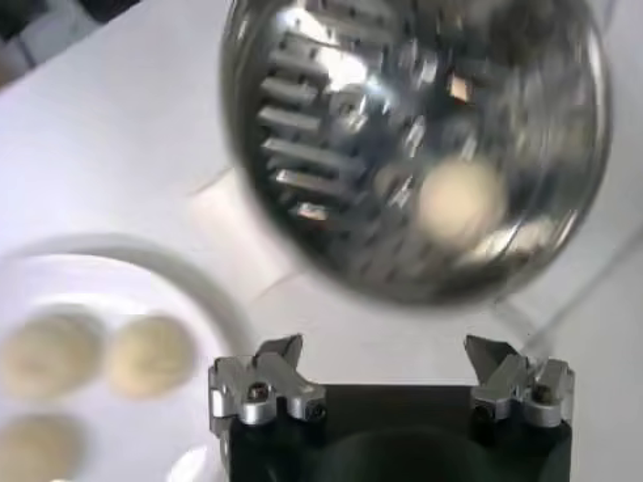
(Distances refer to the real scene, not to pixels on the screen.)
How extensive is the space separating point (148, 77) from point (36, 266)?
0.223 meters

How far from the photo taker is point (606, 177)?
54.9cm

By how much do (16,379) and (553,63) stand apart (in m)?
0.597

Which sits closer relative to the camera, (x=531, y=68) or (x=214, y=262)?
(x=531, y=68)

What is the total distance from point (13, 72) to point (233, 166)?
697mm

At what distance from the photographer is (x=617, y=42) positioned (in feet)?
1.793

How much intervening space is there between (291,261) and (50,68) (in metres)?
0.310

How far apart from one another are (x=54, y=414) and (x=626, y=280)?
71.1 centimetres

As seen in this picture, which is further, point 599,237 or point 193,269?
point 599,237

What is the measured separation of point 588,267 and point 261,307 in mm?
432

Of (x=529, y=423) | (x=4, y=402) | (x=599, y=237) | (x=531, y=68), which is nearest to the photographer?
(x=529, y=423)

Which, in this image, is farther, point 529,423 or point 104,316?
point 104,316

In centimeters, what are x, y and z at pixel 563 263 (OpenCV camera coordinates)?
(32.4, 3.0, 54.1)

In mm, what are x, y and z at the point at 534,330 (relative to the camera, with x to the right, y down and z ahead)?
(280, 117, 534)

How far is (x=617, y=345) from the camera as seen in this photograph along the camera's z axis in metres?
0.554

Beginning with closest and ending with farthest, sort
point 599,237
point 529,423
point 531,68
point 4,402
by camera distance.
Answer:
point 529,423 < point 531,68 < point 4,402 < point 599,237

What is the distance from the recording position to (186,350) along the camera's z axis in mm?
477

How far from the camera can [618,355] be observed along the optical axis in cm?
55.5

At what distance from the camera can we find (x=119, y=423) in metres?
0.472

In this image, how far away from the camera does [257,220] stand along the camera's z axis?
1.603 feet

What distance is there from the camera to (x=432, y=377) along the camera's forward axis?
0.518 metres

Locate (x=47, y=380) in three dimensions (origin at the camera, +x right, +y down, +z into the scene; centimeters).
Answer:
(-27.6, 14.1, 46.1)

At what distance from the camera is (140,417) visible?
1.559 ft
